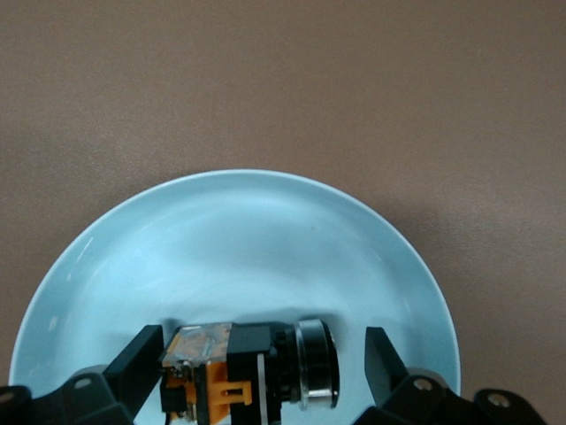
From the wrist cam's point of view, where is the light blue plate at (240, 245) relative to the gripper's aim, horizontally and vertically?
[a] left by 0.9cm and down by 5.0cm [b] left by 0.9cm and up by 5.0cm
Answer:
b
